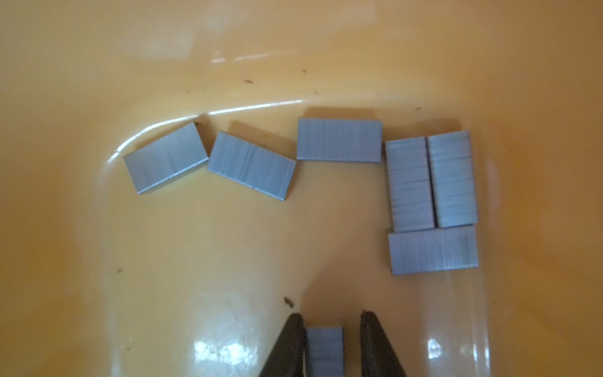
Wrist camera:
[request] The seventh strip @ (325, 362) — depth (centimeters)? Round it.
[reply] Maybe 10 cm.
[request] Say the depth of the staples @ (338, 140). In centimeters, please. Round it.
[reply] Roughly 9 cm.
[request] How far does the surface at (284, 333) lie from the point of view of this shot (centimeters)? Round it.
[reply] That's 9 cm.
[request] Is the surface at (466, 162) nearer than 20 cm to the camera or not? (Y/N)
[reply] Y
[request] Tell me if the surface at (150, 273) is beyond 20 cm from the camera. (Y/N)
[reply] N
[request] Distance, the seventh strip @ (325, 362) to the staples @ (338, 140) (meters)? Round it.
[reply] About 0.07 m apart.
